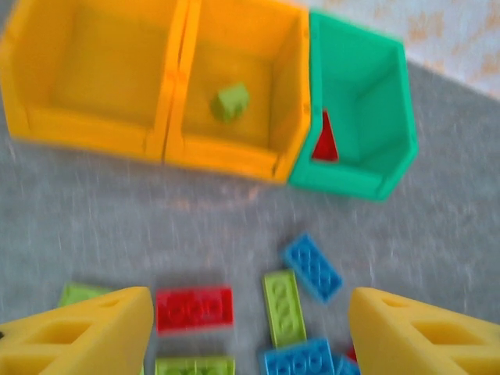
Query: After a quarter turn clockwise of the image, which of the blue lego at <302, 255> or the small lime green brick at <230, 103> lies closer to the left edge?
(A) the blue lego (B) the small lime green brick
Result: A
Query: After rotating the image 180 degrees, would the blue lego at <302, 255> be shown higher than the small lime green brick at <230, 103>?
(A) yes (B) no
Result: A
